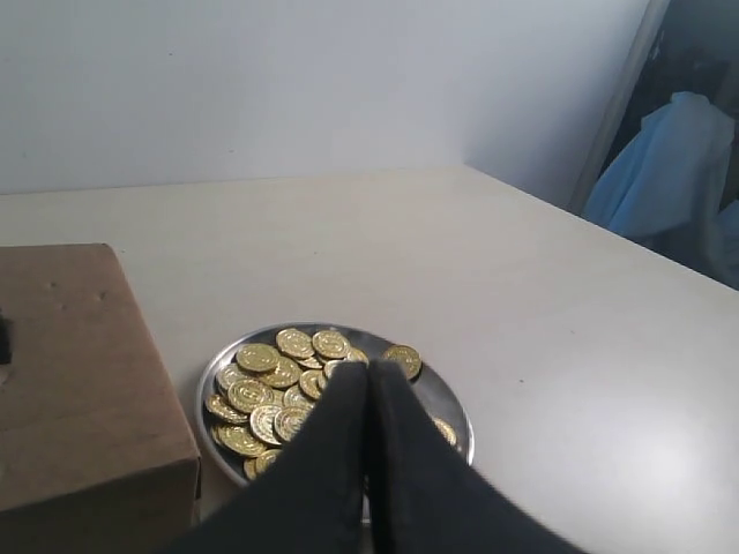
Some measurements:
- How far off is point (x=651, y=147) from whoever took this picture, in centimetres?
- 159.6 cm.
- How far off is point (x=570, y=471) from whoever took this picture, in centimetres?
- 42.9 cm.
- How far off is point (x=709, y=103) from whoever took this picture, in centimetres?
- 149.2 cm.
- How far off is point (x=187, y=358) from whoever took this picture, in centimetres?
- 44.7 cm.
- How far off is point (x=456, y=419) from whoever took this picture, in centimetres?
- 43.7 cm.
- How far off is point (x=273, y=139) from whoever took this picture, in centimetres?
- 80.8 cm.
